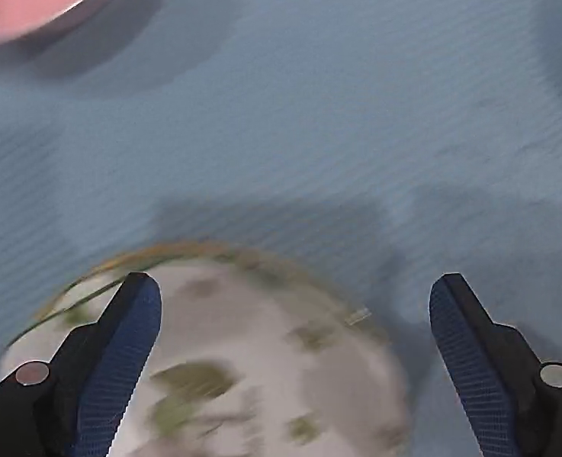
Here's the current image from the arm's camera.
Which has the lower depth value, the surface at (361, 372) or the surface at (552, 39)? surface at (361, 372)
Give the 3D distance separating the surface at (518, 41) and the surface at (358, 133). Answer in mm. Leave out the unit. 122
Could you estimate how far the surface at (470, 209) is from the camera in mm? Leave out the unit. 243
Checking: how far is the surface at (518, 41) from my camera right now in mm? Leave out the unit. 242
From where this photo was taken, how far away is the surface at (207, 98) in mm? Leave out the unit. 227
